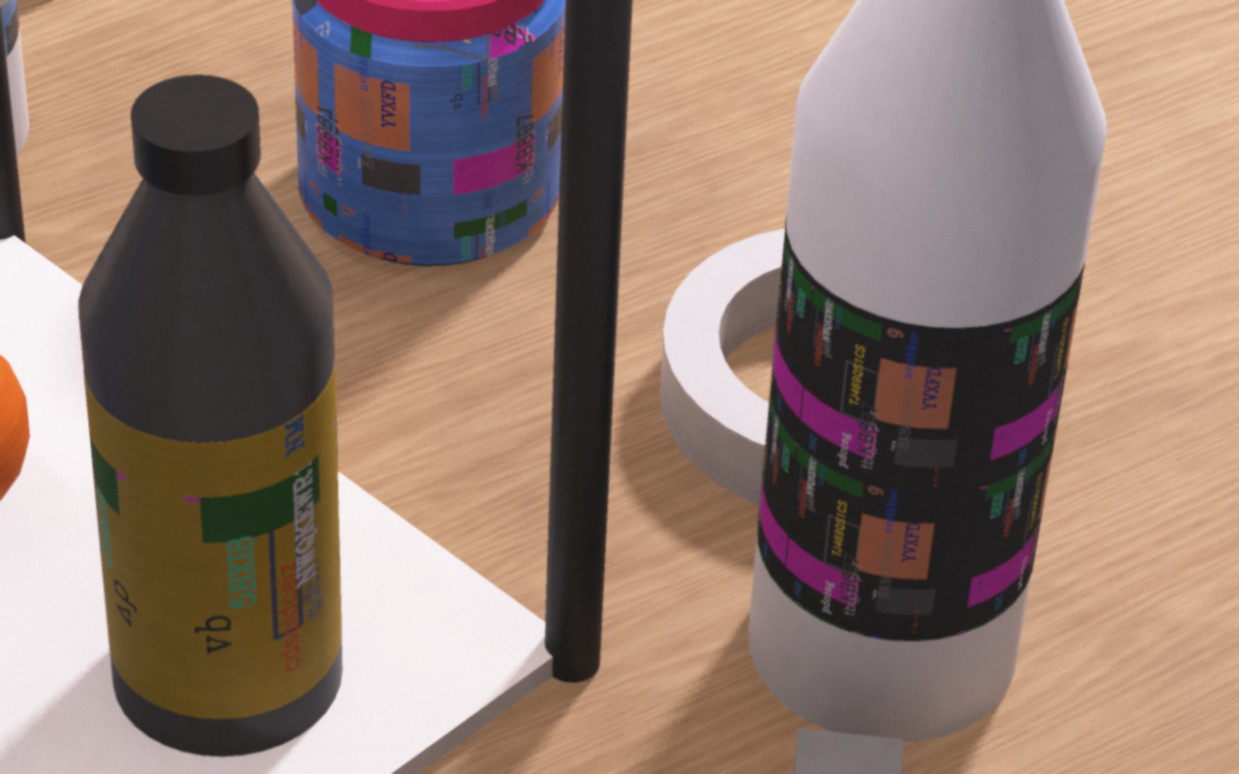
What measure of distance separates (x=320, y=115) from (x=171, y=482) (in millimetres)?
233

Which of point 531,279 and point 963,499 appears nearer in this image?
point 963,499

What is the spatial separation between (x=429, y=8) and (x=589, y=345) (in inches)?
7.29

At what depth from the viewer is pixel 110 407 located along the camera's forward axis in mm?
810

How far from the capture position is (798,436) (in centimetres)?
85.3

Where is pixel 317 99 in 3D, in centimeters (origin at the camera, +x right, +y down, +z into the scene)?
(-9.3, -8.9, 101.9)

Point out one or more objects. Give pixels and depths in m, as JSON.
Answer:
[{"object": "bottle", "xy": [213, 437], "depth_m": 0.804}]

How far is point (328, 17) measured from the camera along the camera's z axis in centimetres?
100.0

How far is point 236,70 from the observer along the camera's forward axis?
1.12 metres

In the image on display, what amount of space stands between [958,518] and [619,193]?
12.7 cm

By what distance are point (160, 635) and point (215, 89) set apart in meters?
0.15

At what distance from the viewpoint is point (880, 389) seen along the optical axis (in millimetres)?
823

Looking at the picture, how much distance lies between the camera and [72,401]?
3.225 feet

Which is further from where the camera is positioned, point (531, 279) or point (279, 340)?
point (531, 279)

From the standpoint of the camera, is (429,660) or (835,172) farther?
(429,660)

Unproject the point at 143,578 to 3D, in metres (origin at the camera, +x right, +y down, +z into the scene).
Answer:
(-0.121, 0.049, 0.843)

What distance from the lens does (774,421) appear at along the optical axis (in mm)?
866

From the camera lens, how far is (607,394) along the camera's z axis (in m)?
0.85
